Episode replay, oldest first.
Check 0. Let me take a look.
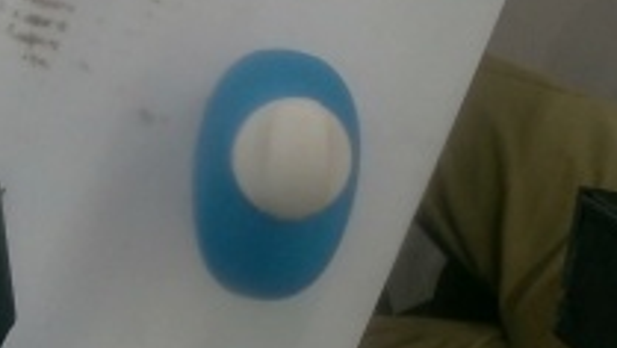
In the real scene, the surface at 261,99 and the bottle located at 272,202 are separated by 1.2 in, point to point.
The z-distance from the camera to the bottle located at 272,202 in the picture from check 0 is 6.9 in.
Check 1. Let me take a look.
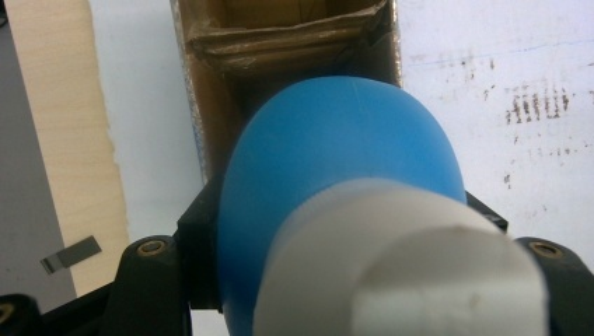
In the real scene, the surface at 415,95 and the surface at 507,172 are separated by 5.4 in, point to point.
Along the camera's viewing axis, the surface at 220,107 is 7.4 in out.
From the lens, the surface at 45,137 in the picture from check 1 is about 12.7 in away.
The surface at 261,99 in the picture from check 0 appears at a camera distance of 7.1 in.
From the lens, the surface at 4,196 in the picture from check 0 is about 13.3 in away.
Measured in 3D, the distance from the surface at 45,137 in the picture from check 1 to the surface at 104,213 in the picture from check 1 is 4.0 in.
